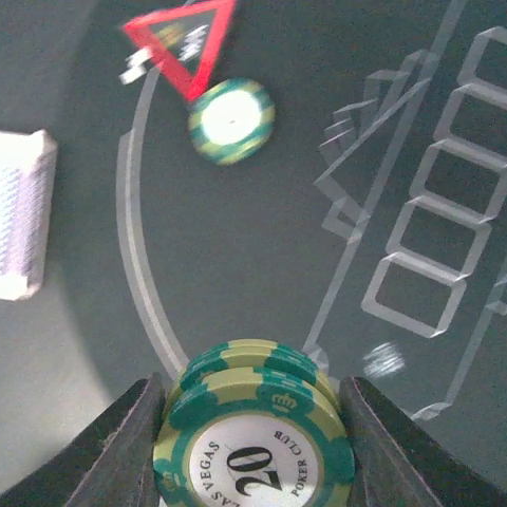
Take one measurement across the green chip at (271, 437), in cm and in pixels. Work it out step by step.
Physical span ≈ 3.6 cm
Endpoints: (157, 437), (346, 437)
Span in pixels = 346 - 157 = 189 px
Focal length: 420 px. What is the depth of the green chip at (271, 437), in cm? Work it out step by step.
Distance from the camera = focal length * physical span / span in pixels = 420 * 3.6 / 189 = 8.0 cm
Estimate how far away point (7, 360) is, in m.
0.252
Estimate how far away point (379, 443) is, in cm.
6.5
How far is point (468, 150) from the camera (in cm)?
23.6
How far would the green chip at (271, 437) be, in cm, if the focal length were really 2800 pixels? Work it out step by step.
Distance from the camera = focal length * physical span / span in pixels = 2800 * 3.6 / 189 = 53.3 cm
